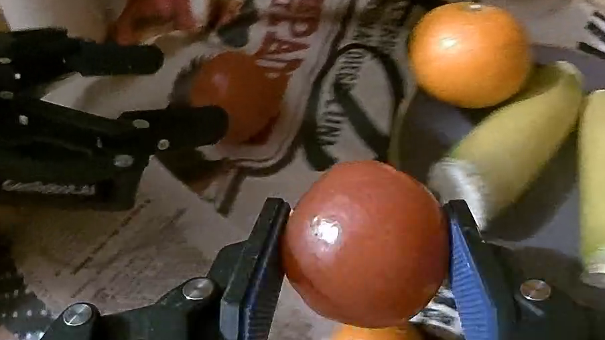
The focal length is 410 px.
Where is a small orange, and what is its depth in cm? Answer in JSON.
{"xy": [469, 52], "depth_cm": 18.5}
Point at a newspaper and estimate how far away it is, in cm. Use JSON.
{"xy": [339, 25], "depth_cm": 29.3}
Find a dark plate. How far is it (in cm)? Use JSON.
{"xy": [540, 227], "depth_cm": 18.0}
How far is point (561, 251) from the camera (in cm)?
17.0
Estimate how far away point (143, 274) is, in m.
0.162
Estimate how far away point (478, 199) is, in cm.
15.8
